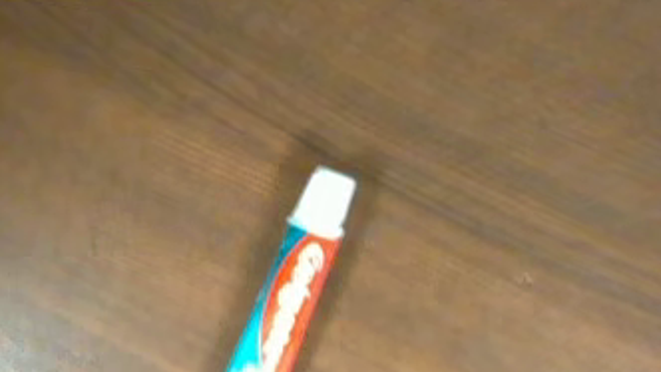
the spot at pixel (444, 106) camera range (meters):
0.28
camera-to-spot at pixel (82, 317) distance (meters):
0.27
viewer distance to the spot at pixel (58, 112) (meters):
0.28
the spot at pixel (58, 112) → the spot at pixel (502, 309) length (meters):
0.21
